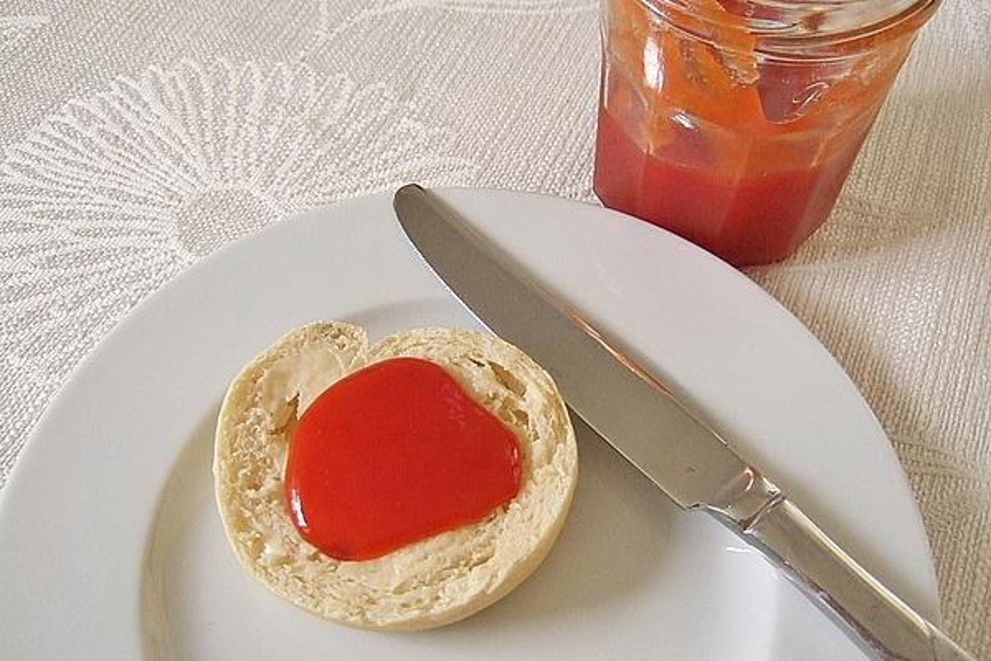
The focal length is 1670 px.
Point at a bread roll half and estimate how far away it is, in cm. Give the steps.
Position in the image: (428, 561)
Edges: (213, 468), (573, 491)
Size in the image = √((573 − 213)² + (491 − 468)²) = 361 px
Real size ≈ 8.3 cm
Depth = focal length × real size / size in the image = 1670 × 8.3 / 361 = 38.4 cm
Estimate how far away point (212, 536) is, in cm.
38.8
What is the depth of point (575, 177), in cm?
48.1
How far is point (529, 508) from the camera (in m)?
0.384
